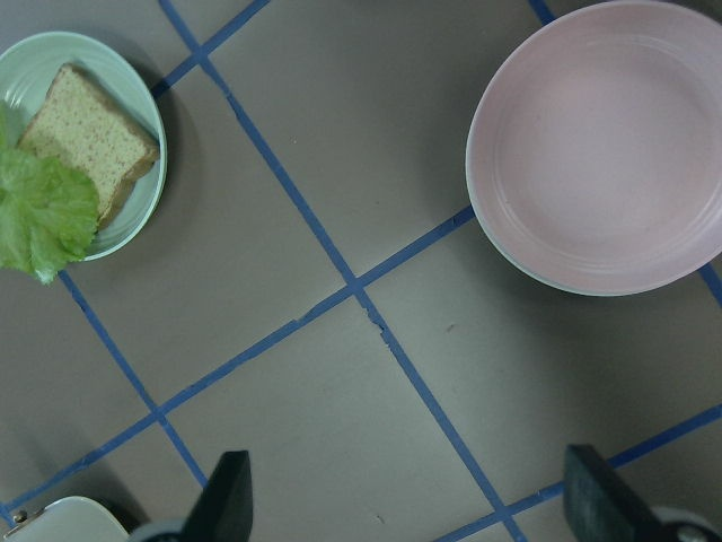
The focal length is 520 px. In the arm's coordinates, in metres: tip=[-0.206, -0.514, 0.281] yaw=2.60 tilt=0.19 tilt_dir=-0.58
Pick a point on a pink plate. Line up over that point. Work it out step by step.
Pink plate: pixel (595, 141)
Spot straight below the gripper: (447, 303)
Gap right in the picture ≈ 0.112 m
Gap up in the picture ≈ 0.127 m
Picture right, in the arm's axes = (cos(yaw), sin(yaw)) = (cos(2.60), sin(2.60)) = (-0.857, 0.516)
Picture up, in the arm's axes = (-sin(yaw), cos(yaw)) = (-0.516, -0.857)
Move = gap right × picture right + gap up × picture up = 0.112 × (-0.857, 0.516) + 0.127 × (-0.516, -0.857) = (-0.162, -0.051) m
Target = tip + move = (-0.206, -0.514) + (-0.162, -0.051) = (-0.368, -0.565) m
Distance to move = √((-0.162)² + (-0.051)²) = 0.170 m
Lined up to begin with (within 0.02 m)? 0.170 ≥ 0.02, so no
